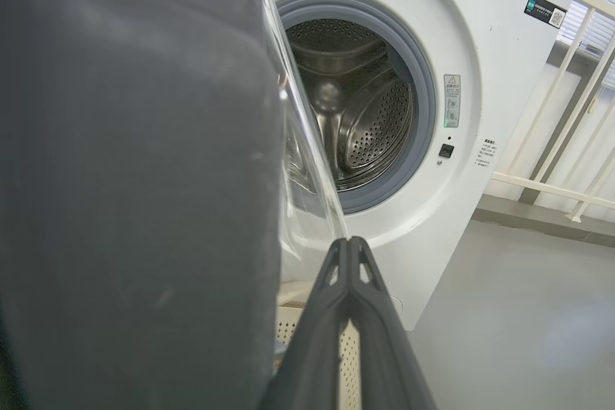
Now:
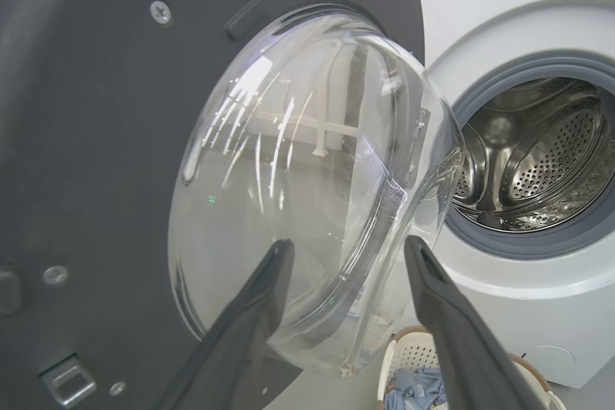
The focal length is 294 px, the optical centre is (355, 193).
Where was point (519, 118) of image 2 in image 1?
[344, 86]
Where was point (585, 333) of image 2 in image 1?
[404, 277]
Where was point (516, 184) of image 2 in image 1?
[352, 152]
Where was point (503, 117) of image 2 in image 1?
[330, 83]
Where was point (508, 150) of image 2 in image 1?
[338, 117]
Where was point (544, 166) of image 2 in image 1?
[373, 134]
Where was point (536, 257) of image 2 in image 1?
[352, 211]
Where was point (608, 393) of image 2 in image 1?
[437, 330]
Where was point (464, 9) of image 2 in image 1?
out of view
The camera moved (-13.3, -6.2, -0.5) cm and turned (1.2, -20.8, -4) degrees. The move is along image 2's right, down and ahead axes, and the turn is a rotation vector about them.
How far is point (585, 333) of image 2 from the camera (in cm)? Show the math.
Same point in image 1: (404, 277)
Lens distortion: too large to triangulate
Depth ≈ 51.2 cm
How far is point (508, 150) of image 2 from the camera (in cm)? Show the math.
Same point in image 1: (338, 117)
Lens distortion: small
Corrected for the turn = (338, 117) rotated by (-1.2, 20.8, 4) degrees = (453, 123)
Disparity in x = 453 - 508 = -55 px
Pixels from centre = 453 - 355 = 98 px
Depth = (focal length · move right - pixels from centre · move ahead) / disparity = (294 · (-13.3) - 98 · (-0.5)) / (-55) = (-3910.2 - (-49)) / (-55) = -3861.2 / (-55) = 70.2 cm
